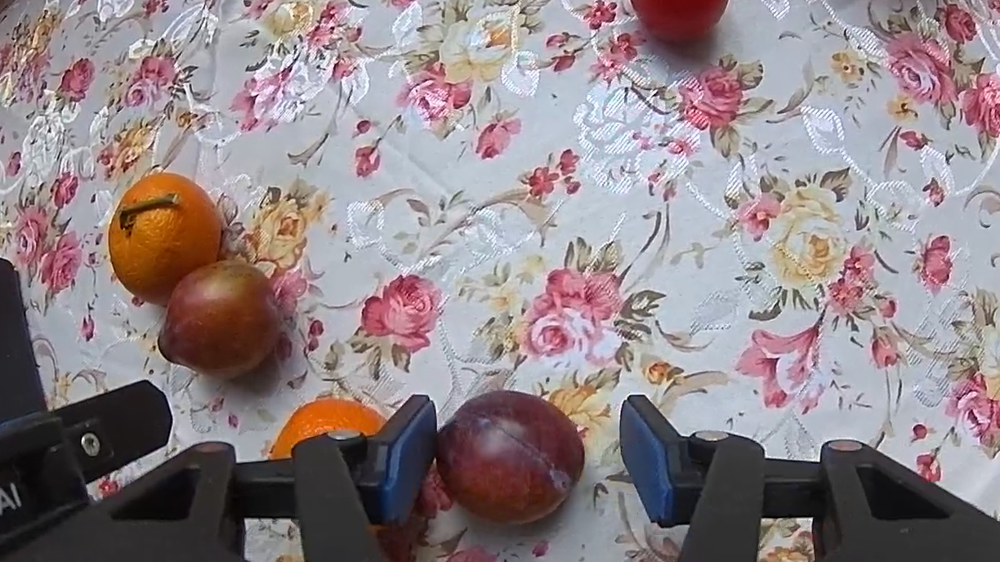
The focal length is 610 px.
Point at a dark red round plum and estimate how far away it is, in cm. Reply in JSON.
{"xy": [509, 456], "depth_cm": 12.4}
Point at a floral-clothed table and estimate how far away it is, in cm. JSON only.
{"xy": [681, 214], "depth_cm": 17.3}
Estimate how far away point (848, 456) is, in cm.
8.3
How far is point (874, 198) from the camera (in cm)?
16.7
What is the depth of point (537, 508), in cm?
12.8
